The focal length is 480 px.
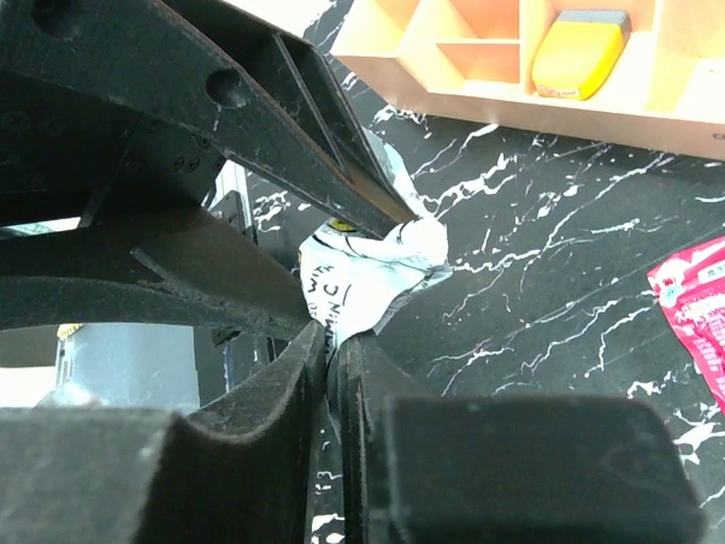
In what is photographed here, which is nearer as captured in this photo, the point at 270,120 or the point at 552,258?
the point at 270,120

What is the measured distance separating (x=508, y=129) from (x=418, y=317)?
0.161 metres

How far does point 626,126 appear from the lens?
280 mm

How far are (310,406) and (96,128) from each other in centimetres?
8.6

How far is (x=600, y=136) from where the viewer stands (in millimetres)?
307

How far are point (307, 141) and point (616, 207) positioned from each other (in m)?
0.249

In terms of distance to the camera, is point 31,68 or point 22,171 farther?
point 22,171

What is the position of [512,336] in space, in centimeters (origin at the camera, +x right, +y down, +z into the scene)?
(10.0, 4.3, 31.5)

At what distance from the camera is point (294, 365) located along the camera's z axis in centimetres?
10.0

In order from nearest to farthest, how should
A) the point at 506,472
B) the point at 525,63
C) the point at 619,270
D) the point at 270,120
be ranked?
the point at 506,472, the point at 270,120, the point at 619,270, the point at 525,63

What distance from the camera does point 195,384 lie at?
0.545m

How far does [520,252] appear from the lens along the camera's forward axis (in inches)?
12.94

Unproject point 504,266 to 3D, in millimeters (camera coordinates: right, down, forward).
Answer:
(100, -4, 334)

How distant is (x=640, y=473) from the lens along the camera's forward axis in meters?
0.031

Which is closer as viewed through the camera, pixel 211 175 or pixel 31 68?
pixel 31 68

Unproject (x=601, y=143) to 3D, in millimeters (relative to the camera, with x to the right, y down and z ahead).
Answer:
(159, -85, 313)

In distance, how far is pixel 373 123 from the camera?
0.473m

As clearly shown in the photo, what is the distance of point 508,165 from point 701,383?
190 mm

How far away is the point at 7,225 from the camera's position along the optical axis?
0.430 feet

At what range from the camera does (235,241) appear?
6.82 inches

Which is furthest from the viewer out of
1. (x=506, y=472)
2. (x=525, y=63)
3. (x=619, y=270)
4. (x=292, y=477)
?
(x=525, y=63)

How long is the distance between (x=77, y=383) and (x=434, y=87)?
2.462 ft

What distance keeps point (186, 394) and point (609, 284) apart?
466 mm
